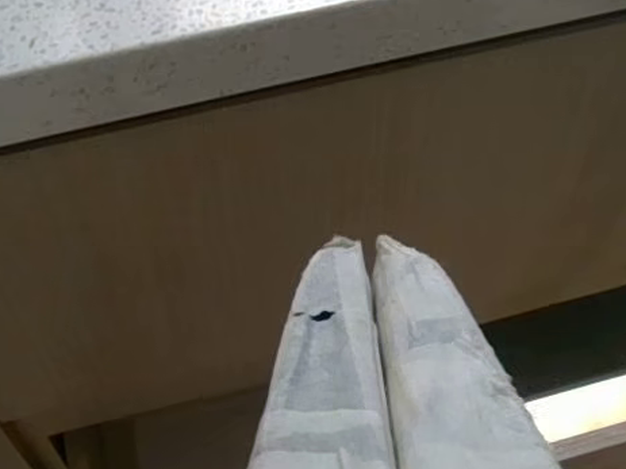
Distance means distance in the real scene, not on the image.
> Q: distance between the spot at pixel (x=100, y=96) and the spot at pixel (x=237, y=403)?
22.9 in.
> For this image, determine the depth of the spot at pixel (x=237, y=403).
36.7 in.
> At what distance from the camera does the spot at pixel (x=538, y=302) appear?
30.6 in.
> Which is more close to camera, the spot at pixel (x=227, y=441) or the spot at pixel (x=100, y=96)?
The spot at pixel (x=100, y=96).
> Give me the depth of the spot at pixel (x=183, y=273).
22.5 in.
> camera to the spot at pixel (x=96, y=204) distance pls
19.4 in.
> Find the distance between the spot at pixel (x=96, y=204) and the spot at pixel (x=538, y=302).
17.1 in.
